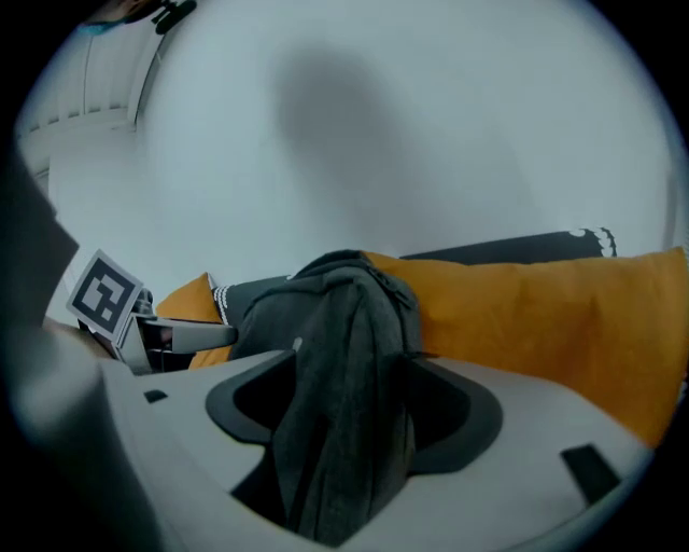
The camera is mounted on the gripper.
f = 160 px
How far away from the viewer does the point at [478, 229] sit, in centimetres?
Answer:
24.3
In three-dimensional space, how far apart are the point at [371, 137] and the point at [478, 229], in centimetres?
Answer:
25.8
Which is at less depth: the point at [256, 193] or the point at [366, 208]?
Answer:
point at [366, 208]
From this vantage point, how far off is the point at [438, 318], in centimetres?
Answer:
14.2
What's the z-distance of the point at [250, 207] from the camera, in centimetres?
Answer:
42.5
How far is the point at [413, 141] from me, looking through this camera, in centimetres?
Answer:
22.4
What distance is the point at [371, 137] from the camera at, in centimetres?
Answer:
24.6
